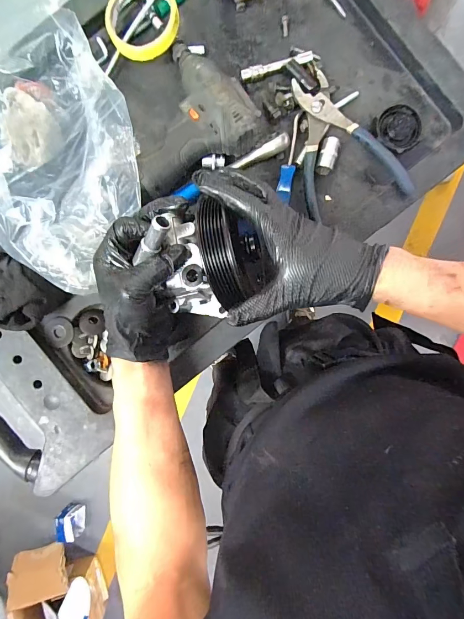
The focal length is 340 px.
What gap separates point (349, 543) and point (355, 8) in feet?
1.915

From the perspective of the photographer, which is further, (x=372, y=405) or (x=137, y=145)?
(x=137, y=145)

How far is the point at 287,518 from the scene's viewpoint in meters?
0.212

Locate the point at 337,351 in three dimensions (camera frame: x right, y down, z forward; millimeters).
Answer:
(120, 49, 394)

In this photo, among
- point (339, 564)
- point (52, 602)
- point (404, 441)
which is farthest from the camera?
point (52, 602)

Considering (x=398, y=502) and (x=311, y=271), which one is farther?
(x=311, y=271)

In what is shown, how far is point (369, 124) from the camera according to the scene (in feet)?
1.503

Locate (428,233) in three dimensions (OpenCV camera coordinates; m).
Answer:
(0.791, -0.305, 1.420)

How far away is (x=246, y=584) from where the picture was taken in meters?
0.189

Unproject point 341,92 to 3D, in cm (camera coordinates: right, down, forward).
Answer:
(14.2, -28.4, 46.0)

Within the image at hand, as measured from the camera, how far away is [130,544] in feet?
1.003

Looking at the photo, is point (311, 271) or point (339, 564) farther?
point (311, 271)

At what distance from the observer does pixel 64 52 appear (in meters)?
0.370

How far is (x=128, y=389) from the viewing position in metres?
0.341

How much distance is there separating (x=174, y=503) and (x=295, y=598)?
183mm

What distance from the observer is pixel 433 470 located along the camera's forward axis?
0.642ft

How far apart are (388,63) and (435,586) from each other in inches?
21.42

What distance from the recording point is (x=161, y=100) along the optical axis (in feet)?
1.474

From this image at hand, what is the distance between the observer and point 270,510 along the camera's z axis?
0.224 metres

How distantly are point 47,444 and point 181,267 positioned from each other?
29.1 centimetres

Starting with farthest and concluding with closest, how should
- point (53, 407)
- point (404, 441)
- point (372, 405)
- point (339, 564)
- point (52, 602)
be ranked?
point (52, 602)
point (53, 407)
point (372, 405)
point (404, 441)
point (339, 564)

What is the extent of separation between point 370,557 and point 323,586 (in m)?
0.027

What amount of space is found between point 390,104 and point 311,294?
32.3 cm
